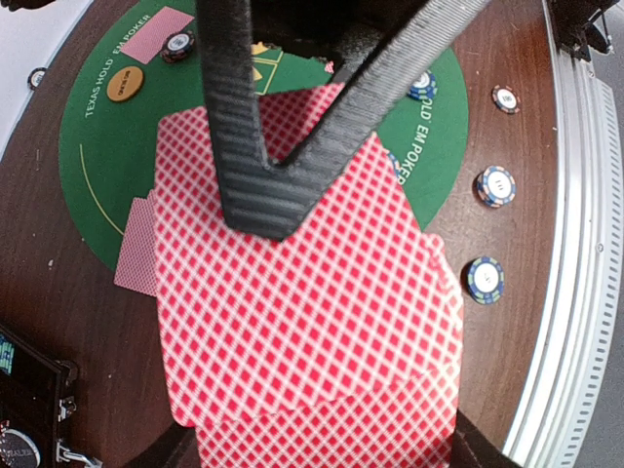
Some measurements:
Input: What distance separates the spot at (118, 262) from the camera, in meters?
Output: Looks like 0.278 meters.
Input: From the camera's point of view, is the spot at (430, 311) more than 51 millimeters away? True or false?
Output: True
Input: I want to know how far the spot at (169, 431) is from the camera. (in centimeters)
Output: The spot at (169, 431) sits about 6.6 centimeters away.
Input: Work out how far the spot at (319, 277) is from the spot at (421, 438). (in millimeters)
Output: 46 millimeters or so.
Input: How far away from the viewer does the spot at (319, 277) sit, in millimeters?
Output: About 69 millimeters from the camera.
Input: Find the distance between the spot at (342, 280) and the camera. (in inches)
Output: Depth: 2.7 inches.
